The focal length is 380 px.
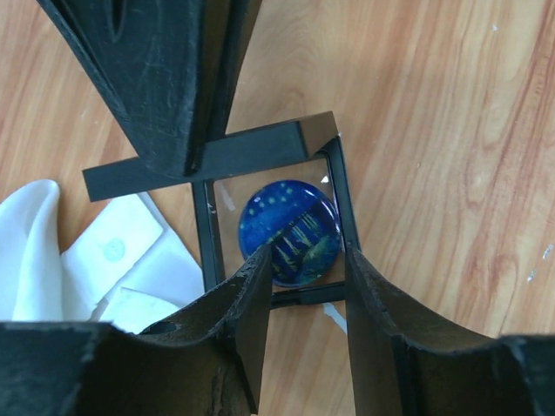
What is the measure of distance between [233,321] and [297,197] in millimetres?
81

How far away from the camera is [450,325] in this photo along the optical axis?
75 mm

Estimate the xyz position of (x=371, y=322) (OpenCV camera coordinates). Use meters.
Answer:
(0.020, 0.025, 0.079)

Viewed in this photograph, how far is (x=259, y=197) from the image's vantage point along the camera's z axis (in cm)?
15.7

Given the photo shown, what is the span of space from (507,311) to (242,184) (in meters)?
0.128

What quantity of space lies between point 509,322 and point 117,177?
5.78 inches

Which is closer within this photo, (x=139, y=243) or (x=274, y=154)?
(x=274, y=154)

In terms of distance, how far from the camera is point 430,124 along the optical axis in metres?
0.157

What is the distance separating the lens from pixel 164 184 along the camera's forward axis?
0.109 metres

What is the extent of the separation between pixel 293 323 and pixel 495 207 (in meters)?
0.099

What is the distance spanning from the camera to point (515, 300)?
0.136m

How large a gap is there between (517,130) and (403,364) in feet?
0.431

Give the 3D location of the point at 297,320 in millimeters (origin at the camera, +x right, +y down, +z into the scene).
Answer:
(9, 51, 169)

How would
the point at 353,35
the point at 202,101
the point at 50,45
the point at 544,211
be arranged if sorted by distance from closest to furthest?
the point at 202,101, the point at 544,211, the point at 353,35, the point at 50,45

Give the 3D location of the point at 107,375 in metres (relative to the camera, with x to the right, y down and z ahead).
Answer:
(-0.015, 0.015, 0.035)

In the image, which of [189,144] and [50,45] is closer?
[189,144]

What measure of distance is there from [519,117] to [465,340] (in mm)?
120

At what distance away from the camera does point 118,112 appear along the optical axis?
98 mm

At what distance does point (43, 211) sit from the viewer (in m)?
0.216

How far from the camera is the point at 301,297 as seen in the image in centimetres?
16.2

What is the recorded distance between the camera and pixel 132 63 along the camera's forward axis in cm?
9.3

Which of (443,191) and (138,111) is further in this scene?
(443,191)

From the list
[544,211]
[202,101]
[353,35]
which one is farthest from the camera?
[353,35]
